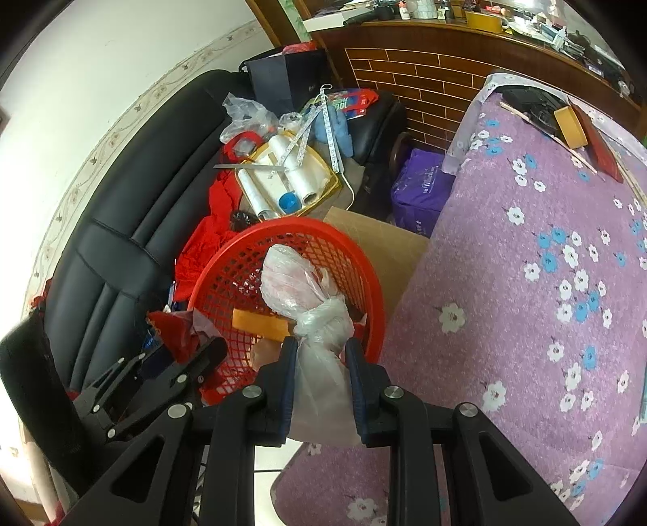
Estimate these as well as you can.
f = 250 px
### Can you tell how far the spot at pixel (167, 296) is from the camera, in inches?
~33.7 inches

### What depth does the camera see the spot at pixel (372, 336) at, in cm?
~17.7 centimeters

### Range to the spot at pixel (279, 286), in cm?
~12.4 centimeters

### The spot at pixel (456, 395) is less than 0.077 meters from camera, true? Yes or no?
no

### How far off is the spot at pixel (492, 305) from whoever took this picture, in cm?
~17.9 centimeters

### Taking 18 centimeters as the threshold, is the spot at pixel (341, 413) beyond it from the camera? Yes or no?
no

